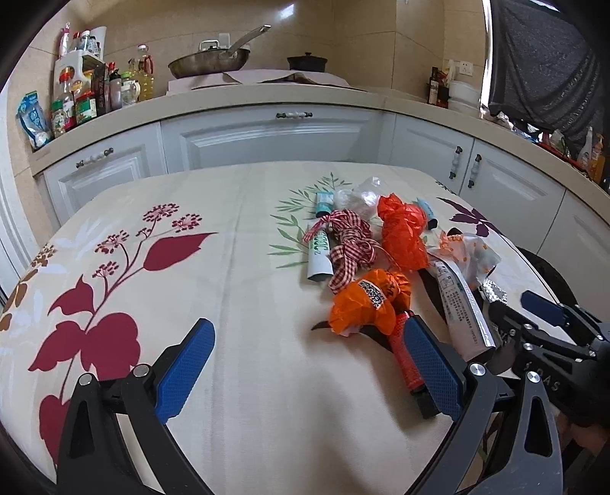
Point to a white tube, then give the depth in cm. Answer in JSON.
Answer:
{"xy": [459, 305], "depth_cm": 14.1}

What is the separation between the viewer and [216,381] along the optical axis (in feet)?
0.392

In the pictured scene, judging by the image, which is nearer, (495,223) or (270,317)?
(270,317)

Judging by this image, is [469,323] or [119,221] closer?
[469,323]

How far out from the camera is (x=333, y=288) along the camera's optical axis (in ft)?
0.572

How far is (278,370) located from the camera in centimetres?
13.0

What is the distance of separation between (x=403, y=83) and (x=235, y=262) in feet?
3.738

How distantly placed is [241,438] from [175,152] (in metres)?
0.659

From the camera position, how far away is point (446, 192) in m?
0.384

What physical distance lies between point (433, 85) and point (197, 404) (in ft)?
4.322

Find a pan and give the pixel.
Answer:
[214, 63]

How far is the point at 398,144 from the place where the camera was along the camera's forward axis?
2.641 ft

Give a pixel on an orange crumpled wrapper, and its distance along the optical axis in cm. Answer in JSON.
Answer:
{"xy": [368, 303], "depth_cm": 13.4}

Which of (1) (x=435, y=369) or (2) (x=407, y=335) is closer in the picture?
(1) (x=435, y=369)

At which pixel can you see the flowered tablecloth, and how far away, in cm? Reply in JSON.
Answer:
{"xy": [229, 267], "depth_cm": 20.0}

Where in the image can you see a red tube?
(406,362)

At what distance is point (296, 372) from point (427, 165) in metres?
0.848

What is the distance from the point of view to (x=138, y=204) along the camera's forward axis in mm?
303

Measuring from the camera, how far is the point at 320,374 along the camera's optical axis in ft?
0.424

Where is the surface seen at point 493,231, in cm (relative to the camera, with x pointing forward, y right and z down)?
(28.2, 29.1, -3.9)

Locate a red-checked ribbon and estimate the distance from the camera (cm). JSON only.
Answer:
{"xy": [349, 248], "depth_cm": 19.9}

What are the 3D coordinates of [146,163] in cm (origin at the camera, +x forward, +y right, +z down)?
(47.7, -43.2, -24.5)

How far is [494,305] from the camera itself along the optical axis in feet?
0.465
